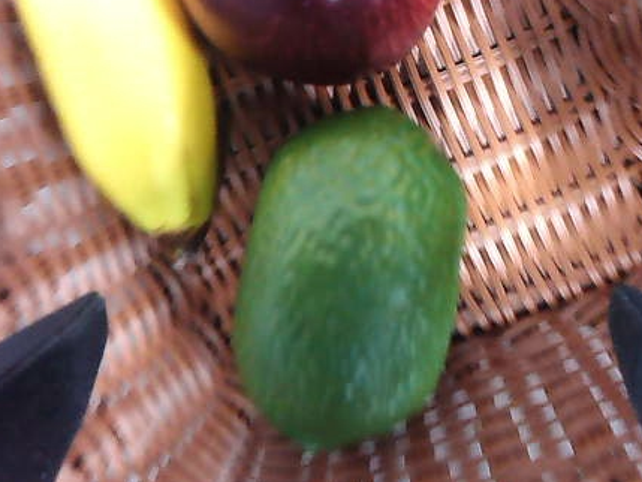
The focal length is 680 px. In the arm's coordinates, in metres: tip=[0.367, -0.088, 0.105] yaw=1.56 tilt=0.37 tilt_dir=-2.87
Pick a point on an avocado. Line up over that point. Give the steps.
Avocado: at (350, 280)
Spot straight below the gripper: (375, 286)
Error right in the picture ≈ -0.005 m
Error up in the picture ≈ 0.001 m
Picture right, in the arm's axes = (cos(yaw), sin(yaw)) = (cos(1.56), sin(1.56)) = (0.011, 1.000)
Picture up, in the arm's axes = (-sin(yaw), cos(yaw)) = (-1.000, 0.011)
Move = error right × picture right + error up × picture up = -0.005 × (0.011, 1.000) + 0.001 × (-1.000, 0.011) = (-0.001, -0.005) m
Goal = tip + move = (0.367, -0.088) + (-0.001, -0.005) = (0.366, -0.093) m
Length of the move = √((-0.001)² + (-0.005)²) = 0.005 m
Lined up before the move (within 0.02 m)? 0.005 < 0.02, so yes
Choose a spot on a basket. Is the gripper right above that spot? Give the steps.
Basket: at (575, 84)
Spot straight below the gripper: (375, 286)
Error right in the picture ≈ 0.051 m
Error up in the picture ≈ 0.045 m
Picture right, in the arm's axes = (cos(yaw), sin(yaw)) = (cos(1.56), sin(1.56)) = (0.011, 1.000)
Picture up, in the arm's axes = (-sin(yaw), cos(yaw)) = (-1.000, 0.011)
Move = error right × picture right + error up × picture up = 0.051 × (0.011, 1.000) + 0.045 × (-1.000, 0.011) = (-0.044, 0.051) m
Goal = tip + move = (0.367, -0.088) + (-0.044, 0.051) = (0.323, -0.037) m
Length of the move = √((-0.044)² + 0.051²) = 0.067 m
Lined up (within 0.02 m)? 0.067 ≥ 0.02, so no
